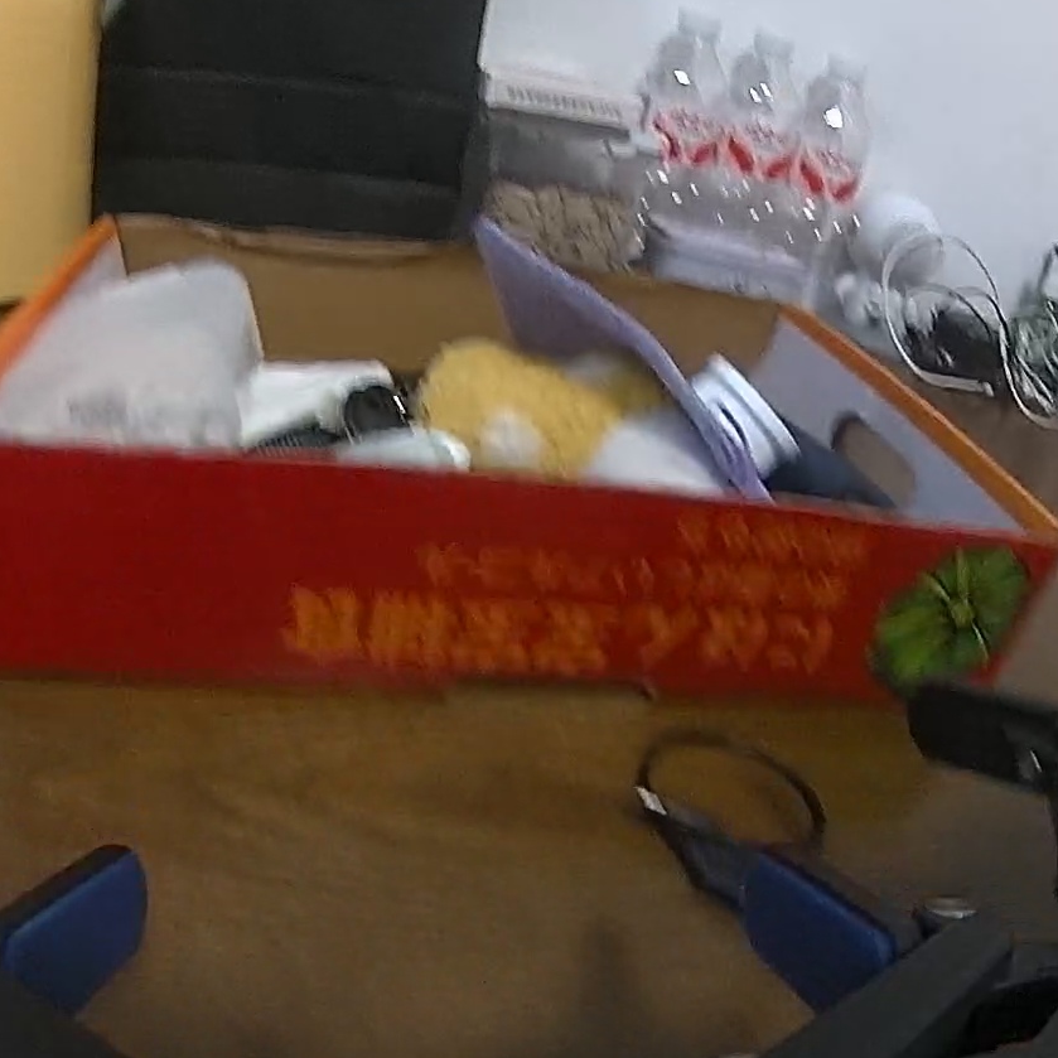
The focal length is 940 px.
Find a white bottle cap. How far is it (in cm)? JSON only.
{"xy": [725, 392], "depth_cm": 29.3}
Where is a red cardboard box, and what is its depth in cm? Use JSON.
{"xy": [88, 558], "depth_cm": 21.2}
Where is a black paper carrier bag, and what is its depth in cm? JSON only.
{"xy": [291, 56], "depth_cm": 51.6}
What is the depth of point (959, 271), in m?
0.701
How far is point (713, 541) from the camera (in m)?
0.231
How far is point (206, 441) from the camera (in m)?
0.232
